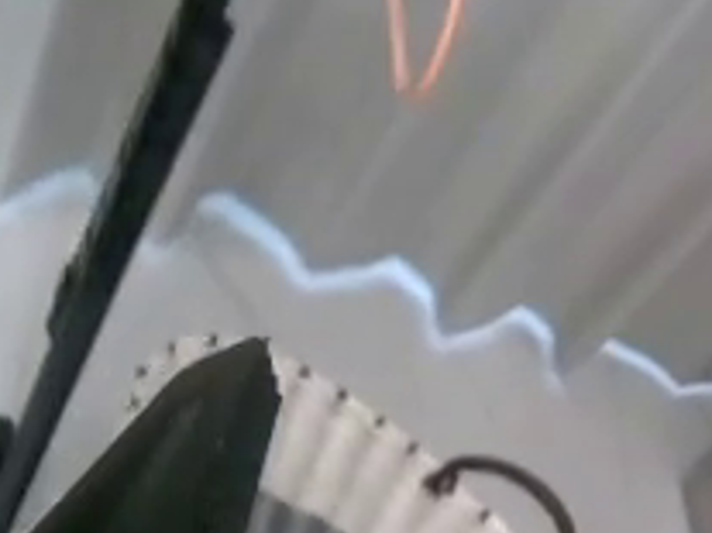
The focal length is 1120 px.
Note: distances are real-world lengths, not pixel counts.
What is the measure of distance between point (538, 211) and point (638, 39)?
28.4cm

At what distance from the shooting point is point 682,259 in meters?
1.53

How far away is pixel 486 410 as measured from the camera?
1579 mm

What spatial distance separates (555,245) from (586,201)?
9.2 centimetres

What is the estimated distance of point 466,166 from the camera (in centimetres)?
143.7

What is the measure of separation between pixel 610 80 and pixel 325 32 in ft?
1.09

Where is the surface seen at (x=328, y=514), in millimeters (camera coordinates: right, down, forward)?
(-22, 206, 936)

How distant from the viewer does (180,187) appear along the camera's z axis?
144.4 cm

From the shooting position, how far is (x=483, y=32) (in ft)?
4.20

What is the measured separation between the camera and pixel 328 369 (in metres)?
1.49

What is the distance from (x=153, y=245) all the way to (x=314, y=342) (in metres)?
0.23

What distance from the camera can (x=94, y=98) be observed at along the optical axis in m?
1.37

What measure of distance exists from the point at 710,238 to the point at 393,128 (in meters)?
0.46

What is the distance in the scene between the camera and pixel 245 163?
1.45 m

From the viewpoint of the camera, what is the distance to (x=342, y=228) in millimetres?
1539

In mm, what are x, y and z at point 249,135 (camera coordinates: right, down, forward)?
(-118, -150, 1408)

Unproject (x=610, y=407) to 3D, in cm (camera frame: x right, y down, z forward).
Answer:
(38.7, 21.5, 166.9)
